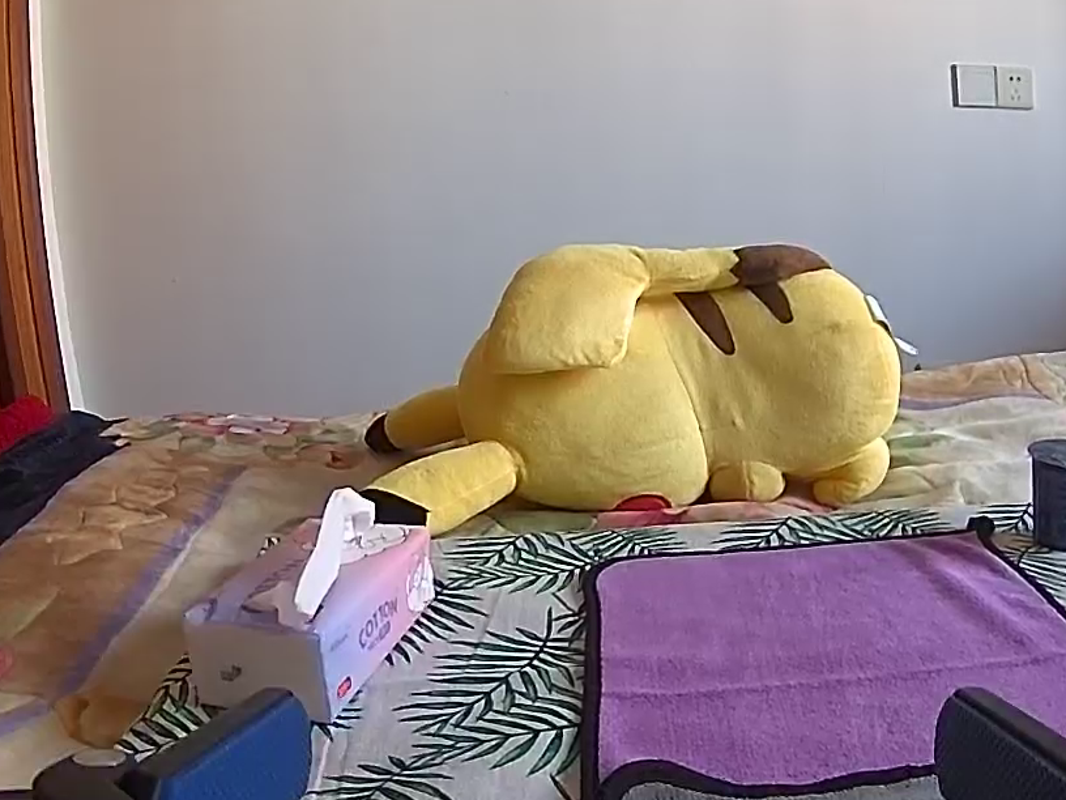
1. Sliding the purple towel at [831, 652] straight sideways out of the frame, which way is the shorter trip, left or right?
Right
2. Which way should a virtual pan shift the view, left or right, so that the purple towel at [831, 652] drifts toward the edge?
Left
